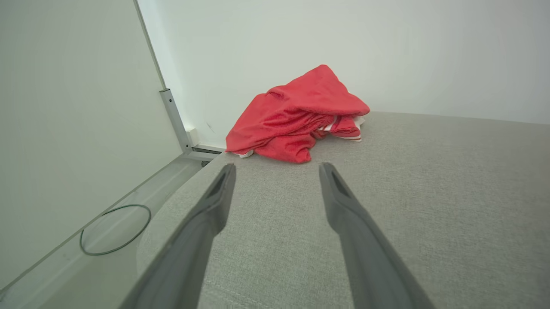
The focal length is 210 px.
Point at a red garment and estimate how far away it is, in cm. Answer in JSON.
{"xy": [281, 119], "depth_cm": 32.4}
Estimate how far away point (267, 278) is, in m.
0.21
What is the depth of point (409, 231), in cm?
22.2
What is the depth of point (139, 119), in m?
0.78
